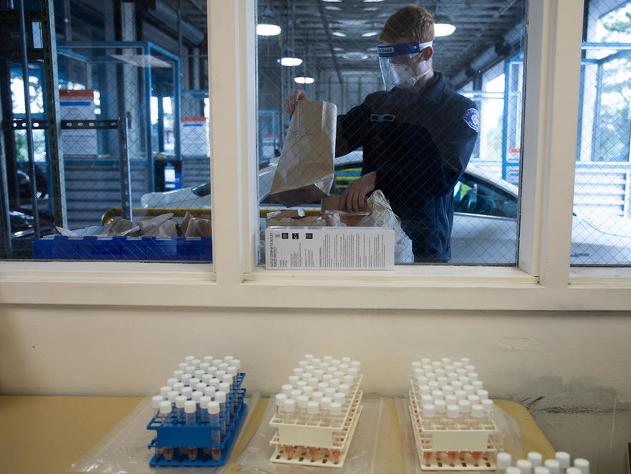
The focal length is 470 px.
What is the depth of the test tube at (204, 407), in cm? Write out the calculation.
Opposite edges: (206, 395), (202, 423)
Physical span: about 5.3 cm
Span in pixels = sqrt((206 - 202)^2 + (423 - 395)^2) = 28 px
Depth = focal length * physical span / span in pixels = 470 * 5.3 / 28 = 89.0 cm
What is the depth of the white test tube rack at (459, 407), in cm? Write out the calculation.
Opposite edges: (449, 358), (449, 470)
Physical span: about 21.1 cm
Span in pixels = 470 - 358 = 112 px
Depth = focal length * physical span / span in pixels = 470 * 21.1 / 112 = 88.5 cm
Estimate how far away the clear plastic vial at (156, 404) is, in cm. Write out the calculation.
Opposite edges: (162, 396), (153, 413)
Physical span: about 3.7 cm
Span in pixels = sqrt((162 - 153)^2 + (413 - 396)^2) = 19 px
Depth = focal length * physical span / span in pixels = 470 * 3.7 / 19 = 91.5 cm
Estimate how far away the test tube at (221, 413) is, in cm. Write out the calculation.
Opposite edges: (220, 390), (222, 433)
Physical span: about 8.4 cm
Span in pixels = sqrt((222 - 220)^2 + (433 - 390)^2) = 43 px
Depth = focal length * physical span / span in pixels = 470 * 8.4 / 43 = 91.8 cm
